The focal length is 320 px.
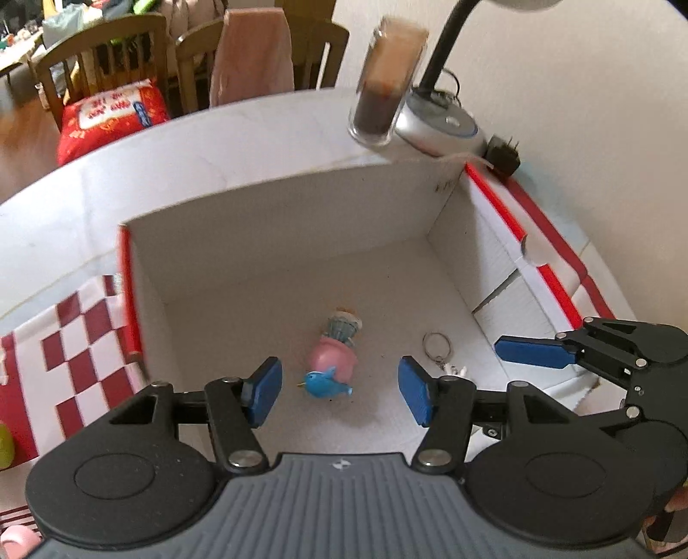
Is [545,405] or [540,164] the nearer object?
[545,405]

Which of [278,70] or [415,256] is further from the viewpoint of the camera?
[278,70]

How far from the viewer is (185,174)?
31.2 centimetres

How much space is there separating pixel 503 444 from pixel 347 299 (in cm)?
22.0

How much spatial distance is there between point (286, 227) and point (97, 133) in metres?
0.732

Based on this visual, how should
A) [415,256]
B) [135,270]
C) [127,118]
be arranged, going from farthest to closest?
[127,118]
[415,256]
[135,270]

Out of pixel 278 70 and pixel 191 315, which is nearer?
pixel 191 315

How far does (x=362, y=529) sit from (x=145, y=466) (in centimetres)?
4.5

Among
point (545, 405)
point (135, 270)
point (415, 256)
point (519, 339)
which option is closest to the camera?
point (545, 405)

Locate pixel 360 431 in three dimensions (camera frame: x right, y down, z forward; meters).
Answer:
(0.015, 0.108, 0.225)

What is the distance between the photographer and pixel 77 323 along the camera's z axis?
21.1cm

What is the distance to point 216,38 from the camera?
0.532 metres

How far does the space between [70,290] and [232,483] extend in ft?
0.959

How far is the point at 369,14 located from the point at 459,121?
0.502m

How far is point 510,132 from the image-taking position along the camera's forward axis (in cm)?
51.7

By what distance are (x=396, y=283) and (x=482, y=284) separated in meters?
0.080

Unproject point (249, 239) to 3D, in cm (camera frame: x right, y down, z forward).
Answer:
(-6.5, -3.4, 22.3)

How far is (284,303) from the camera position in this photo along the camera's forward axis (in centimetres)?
26.2

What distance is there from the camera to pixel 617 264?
0.431m

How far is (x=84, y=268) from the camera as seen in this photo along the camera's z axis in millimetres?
238

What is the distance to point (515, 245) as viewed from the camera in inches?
8.82

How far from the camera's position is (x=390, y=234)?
0.982 ft

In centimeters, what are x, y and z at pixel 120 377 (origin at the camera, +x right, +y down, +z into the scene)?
(-17.1, 7.0, 20.1)
